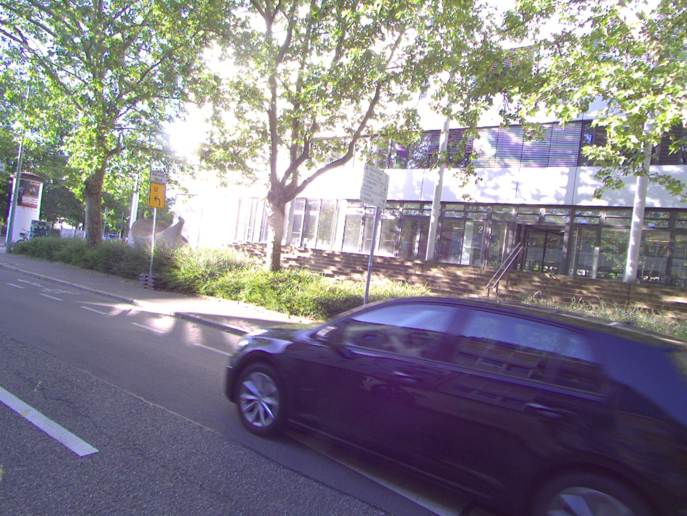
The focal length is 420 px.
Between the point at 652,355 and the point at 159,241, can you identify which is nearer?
the point at 652,355

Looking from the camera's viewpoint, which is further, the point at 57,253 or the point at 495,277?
the point at 57,253

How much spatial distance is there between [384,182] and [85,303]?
7316mm

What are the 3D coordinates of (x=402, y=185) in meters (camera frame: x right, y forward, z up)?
(3.33, 23.62, 3.89)

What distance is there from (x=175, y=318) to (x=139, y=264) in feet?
18.2

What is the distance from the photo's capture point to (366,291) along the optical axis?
1060cm

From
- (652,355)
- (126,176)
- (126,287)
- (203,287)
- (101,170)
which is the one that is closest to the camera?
(652,355)

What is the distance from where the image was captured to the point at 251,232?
107 ft

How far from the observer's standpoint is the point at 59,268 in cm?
1648

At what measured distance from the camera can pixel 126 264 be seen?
14.6 meters

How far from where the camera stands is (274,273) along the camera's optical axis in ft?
39.0

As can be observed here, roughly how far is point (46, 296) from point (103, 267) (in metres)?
5.58

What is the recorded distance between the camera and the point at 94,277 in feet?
49.5

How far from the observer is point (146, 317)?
9177mm

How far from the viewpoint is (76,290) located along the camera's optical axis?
12426 mm

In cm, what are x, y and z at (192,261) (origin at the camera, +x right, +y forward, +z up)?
(-452, 1295, -11)

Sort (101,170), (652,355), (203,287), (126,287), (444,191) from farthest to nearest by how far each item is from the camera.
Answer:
(444,191) → (101,170) → (126,287) → (203,287) → (652,355)

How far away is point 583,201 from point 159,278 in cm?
1739

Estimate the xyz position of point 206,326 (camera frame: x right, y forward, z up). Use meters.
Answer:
(-2.94, 9.25, -1.42)

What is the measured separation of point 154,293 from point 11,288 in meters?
3.28

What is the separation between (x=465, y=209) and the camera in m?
26.5

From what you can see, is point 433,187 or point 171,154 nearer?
point 171,154

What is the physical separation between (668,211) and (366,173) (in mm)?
15247
